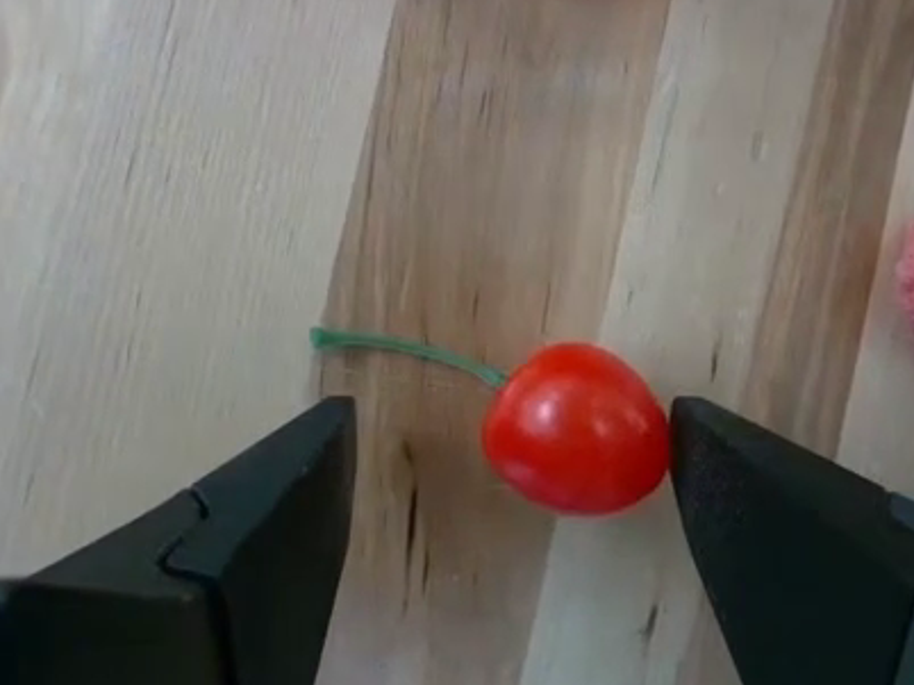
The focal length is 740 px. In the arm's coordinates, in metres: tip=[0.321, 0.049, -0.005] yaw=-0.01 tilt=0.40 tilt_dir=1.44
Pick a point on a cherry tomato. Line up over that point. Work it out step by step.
Cherry tomato: pixel (574, 433)
Going straight down, the gripper lands at: (528, 436)
Offset right in the image: about 0.005 m
Offset up in the image: about 0.001 m
Image right, in the arm's axes = (cos(yaw), sin(yaw)) = (cos(-0.01), sin(-0.01)) = (1.000, -0.010)
Image up, in the arm's axes = (-sin(yaw), cos(yaw)) = (0.010, 1.000)
Move = offset right * image right + offset up * image up = 0.005 * (1.000, -0.010) + 0.001 * (0.010, 1.000) = (0.005, 0.001) m
Goal = tip + move = (0.321, 0.049) + (0.005, 0.001) = (0.326, 0.050) m
Length of the move = sqrt(0.005^2 + 0.001^2) = 0.005 m
Lined up already (within 0.02 m)? 0.005 < 0.02, so yes
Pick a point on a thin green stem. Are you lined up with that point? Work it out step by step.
Thin green stem: pixel (326, 337)
Going straight down, the gripper lands at: (528, 436)
Offset right in the image: about -0.030 m
Offset up in the image: about 0.015 m
Image right, in the arm's axes = (cos(yaw), sin(yaw)) = (cos(-0.01), sin(-0.01)) = (1.000, -0.010)
Image up, in the arm's axes = (-sin(yaw), cos(yaw)) = (0.010, 1.000)
Move = offset right * image right + offset up * image up = -0.030 * (1.000, -0.010) + 0.015 * (0.010, 1.000) = (-0.030, 0.015) m
Goal = tip + move = (0.321, 0.049) + (-0.030, 0.015) = (0.291, 0.064) m
Length of the move = sqrt((-0.030)^2 + 0.015^2) = 0.034 m
Lined up (within 0.02 m)? 0.034 >= 0.02, so no
